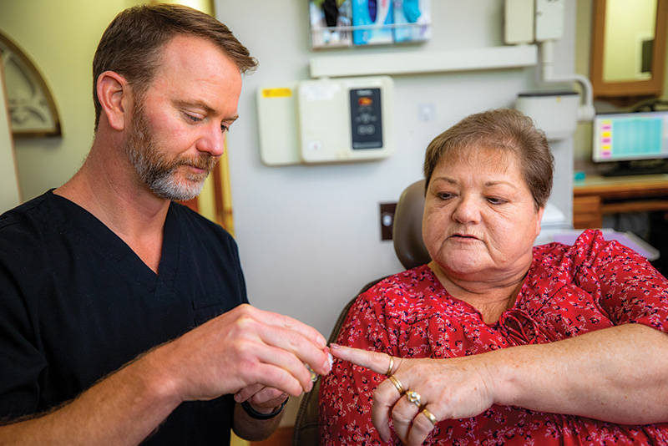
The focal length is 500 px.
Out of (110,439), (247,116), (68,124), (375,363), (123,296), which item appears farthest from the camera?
(68,124)

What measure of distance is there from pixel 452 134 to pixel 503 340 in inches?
20.4

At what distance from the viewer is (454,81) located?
7.32 ft

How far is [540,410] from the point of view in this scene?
95 centimetres

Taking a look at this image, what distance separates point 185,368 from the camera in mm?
750

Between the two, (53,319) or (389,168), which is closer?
(53,319)

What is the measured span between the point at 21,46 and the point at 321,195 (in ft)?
6.15

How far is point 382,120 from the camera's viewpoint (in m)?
2.16

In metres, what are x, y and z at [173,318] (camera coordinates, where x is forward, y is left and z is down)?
(1.15, 0.37, 0.22)

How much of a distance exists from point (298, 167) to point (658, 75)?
11.9ft

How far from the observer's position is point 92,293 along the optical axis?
1032 millimetres

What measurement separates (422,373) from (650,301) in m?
0.51

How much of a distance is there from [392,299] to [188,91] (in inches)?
27.1

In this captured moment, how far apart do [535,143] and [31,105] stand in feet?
8.89

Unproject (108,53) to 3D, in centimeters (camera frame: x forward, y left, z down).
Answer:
(113, 51, -38)

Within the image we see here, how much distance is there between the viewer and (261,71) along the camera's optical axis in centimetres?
217

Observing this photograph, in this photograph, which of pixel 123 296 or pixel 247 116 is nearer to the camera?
pixel 123 296

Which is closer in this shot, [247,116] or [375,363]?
[375,363]

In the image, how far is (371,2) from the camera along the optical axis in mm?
2059

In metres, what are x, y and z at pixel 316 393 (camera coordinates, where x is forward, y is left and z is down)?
(1.29, 0.05, 0.44)

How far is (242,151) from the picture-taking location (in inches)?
87.5

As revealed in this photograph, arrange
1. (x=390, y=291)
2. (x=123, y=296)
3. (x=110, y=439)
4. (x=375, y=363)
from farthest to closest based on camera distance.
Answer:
(x=390, y=291) > (x=123, y=296) > (x=375, y=363) > (x=110, y=439)

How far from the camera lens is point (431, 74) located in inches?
87.5
